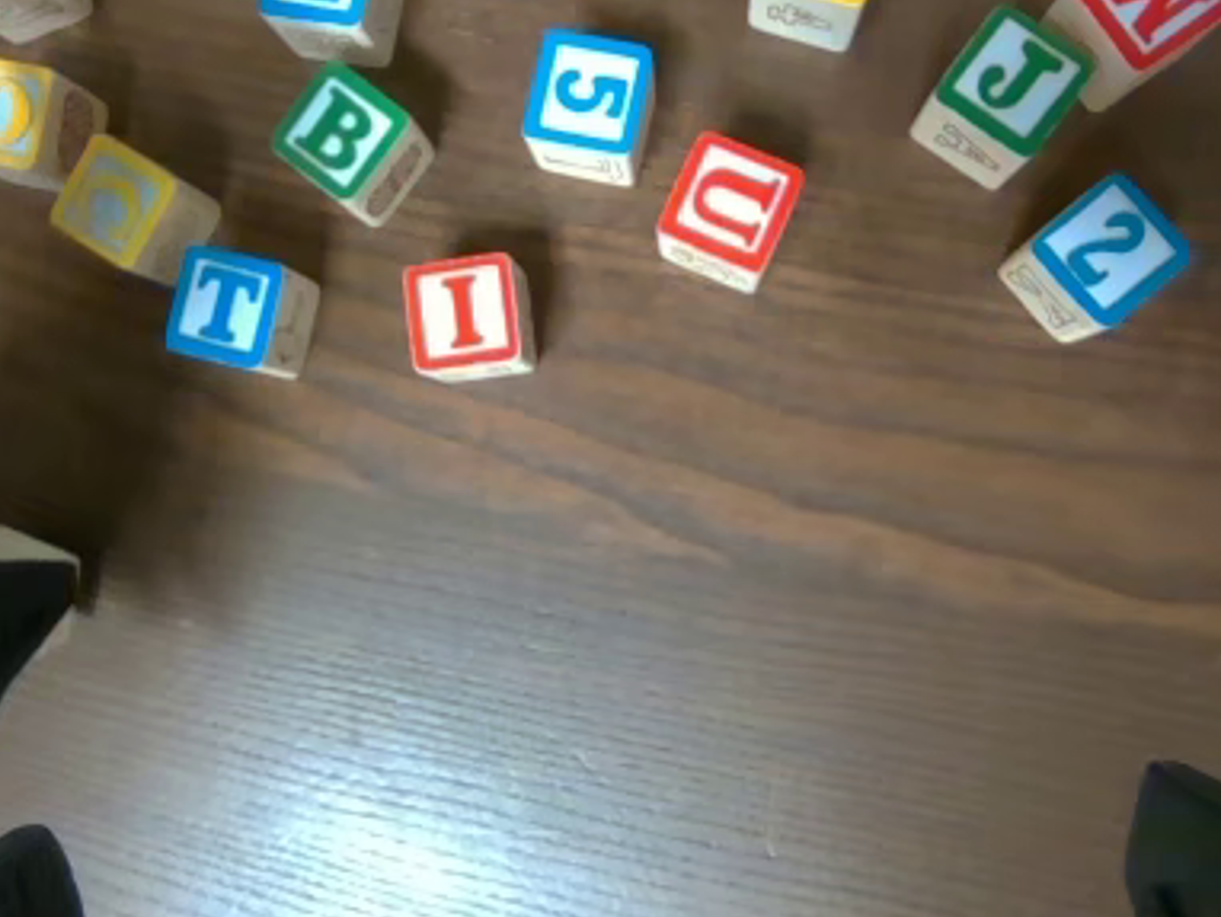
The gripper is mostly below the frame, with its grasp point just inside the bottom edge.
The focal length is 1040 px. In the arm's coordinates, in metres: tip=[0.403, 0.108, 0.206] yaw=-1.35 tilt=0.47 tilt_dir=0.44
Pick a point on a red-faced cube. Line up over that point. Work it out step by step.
Red-faced cube: at (736, 186)
Going straight down, the gripper lands at: (647, 643)
Offset right in the picture: about 0.024 m
Offset up in the picture: about 0.123 m
Picture right, in the arm's axes = (cos(yaw), sin(yaw)) = (cos(-1.35), sin(-1.35)) = (0.219, -0.976)
Picture up, in the arm's axes = (-sin(yaw), cos(yaw)) = (0.976, 0.219)
Move = offset right * picture right + offset up * picture up = 0.024 * (0.219, -0.976) + 0.123 * (0.976, 0.219) = (0.125, 0.004) m
Goal = tip + move = (0.403, 0.108) + (0.125, 0.004) = (0.528, 0.112) m
Distance to move = sqrt(0.125^2 + 0.004^2) = 0.125 m
Lined up before the move (within 0.02 m)? 0.125 >= 0.02, so no
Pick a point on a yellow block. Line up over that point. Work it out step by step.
Yellow block: at (116, 193)
Going straight down, the gripper lands at: (647, 643)
Offset right in the picture: about -0.149 m
Offset up in the picture: about 0.128 m
Picture right, in the arm's axes = (cos(yaw), sin(yaw)) = (cos(-1.35), sin(-1.35)) = (0.219, -0.976)
Picture up, in the arm's axes = (-sin(yaw), cos(yaw)) = (0.976, 0.219)
Move = offset right * picture right + offset up * picture up = -0.149 * (0.219, -0.976) + 0.128 * (0.976, 0.219) = (0.092, 0.173) m
Goal = tip + move = (0.403, 0.108) + (0.092, 0.173) = (0.495, 0.281) m
Distance to move = sqrt(0.092^2 + 0.173^2) = 0.196 m
Lined up before the move (within 0.02 m)? 0.196 >= 0.02, so no
